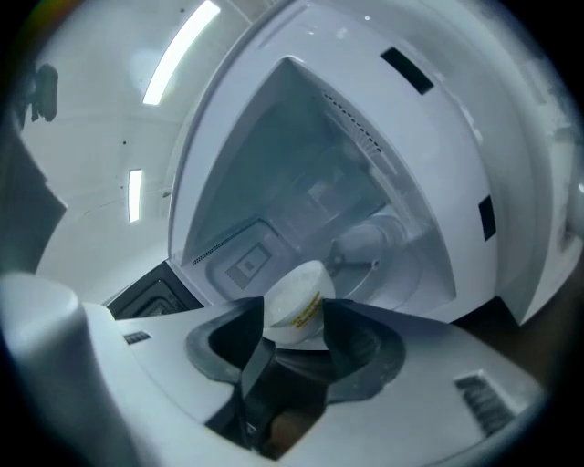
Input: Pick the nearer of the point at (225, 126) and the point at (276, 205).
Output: The point at (225, 126)
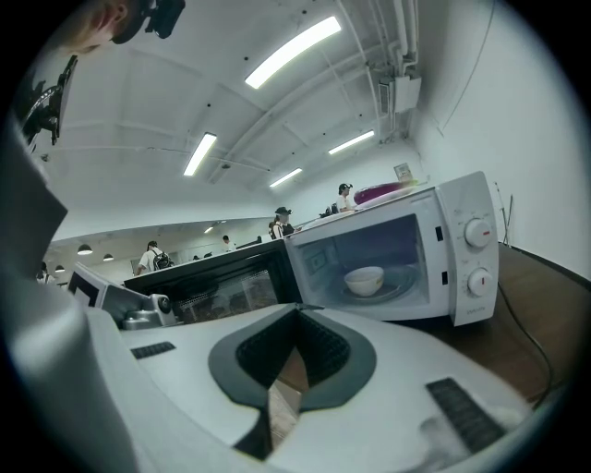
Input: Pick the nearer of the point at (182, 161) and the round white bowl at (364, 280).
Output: The round white bowl at (364, 280)
